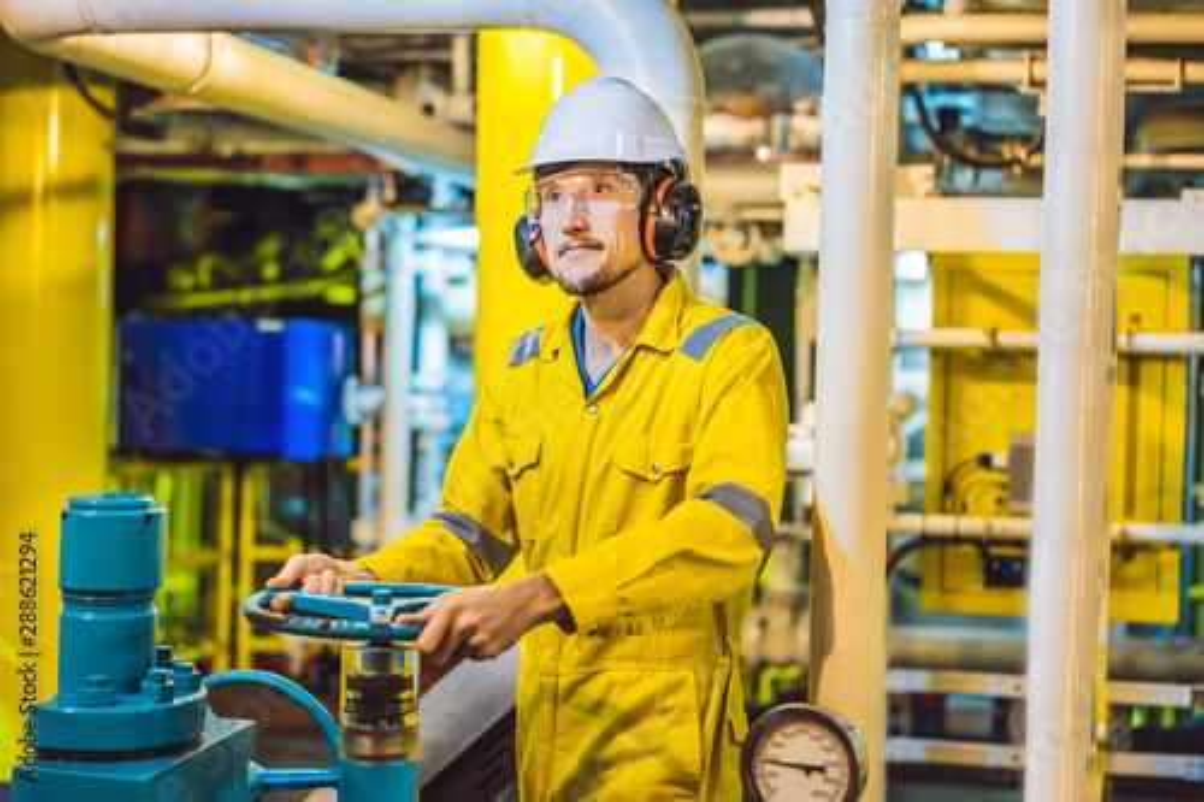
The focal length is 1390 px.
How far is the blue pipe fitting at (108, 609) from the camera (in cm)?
184.1
